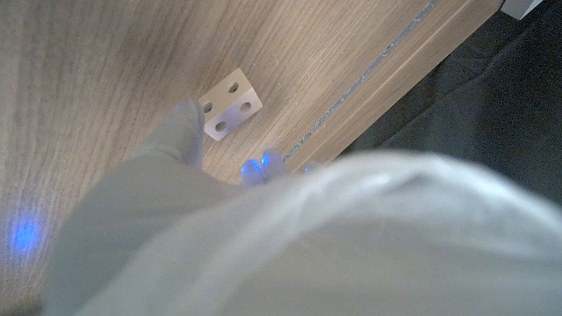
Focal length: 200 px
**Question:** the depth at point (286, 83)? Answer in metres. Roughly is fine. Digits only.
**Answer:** 0.24

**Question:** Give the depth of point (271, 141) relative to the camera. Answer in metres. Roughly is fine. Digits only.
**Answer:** 0.33

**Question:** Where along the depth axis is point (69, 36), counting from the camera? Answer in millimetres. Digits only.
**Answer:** 114

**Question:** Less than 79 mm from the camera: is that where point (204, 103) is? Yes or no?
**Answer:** no

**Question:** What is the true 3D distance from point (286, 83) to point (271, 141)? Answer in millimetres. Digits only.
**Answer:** 107

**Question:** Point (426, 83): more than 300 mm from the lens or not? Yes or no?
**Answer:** yes

